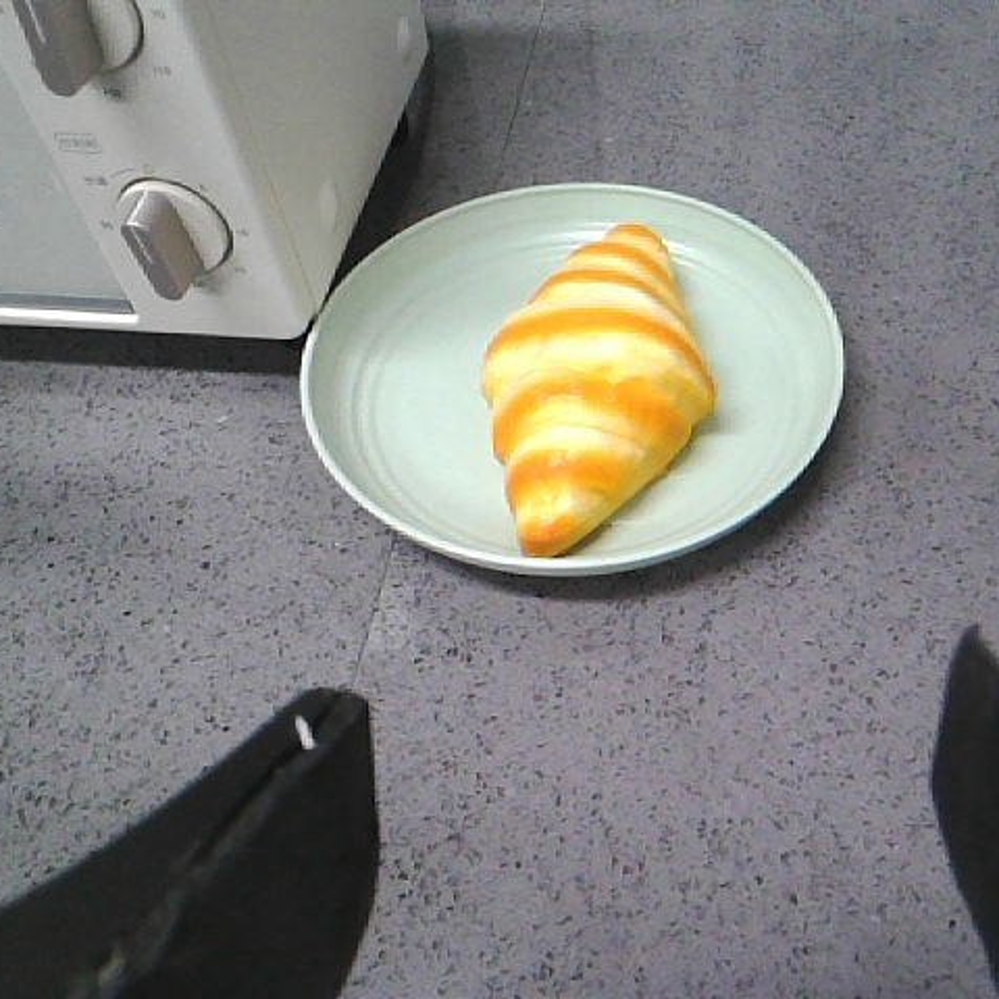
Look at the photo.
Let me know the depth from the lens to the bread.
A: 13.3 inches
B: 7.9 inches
A: 13.3 inches
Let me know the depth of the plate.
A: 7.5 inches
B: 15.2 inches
B: 15.2 inches
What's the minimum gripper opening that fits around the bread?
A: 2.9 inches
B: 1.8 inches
A: 2.9 inches
